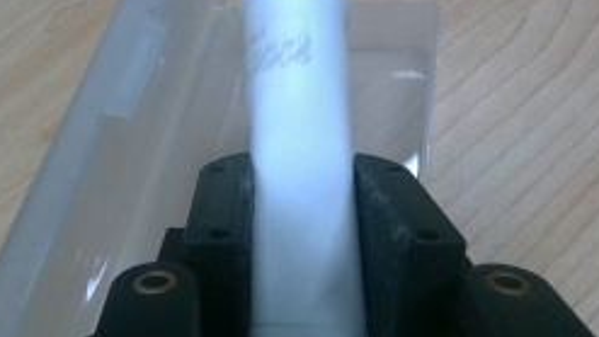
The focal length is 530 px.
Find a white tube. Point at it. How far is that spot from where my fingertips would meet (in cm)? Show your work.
Where the fingertips would meet: pixel (297, 219), depth ≈ 11.4 cm
White tube: pixel (297, 158), depth ≈ 9.9 cm
Forward = object depth - fingertip depth = 9.9 - 11.4 = -1.5 cm
Right of the fingertips ≈ -0.1 cm
Down from the fingertips ≈ -1.2 cm
Straight-line distance = sqrt(forward^2 + right^2 + down^2) = sqrt((-1.5)^2 + (-0.1)^2 + (-1.2)^2) = 1.9 cm
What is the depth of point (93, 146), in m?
0.076
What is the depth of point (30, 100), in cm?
21.1
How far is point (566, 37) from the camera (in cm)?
16.5
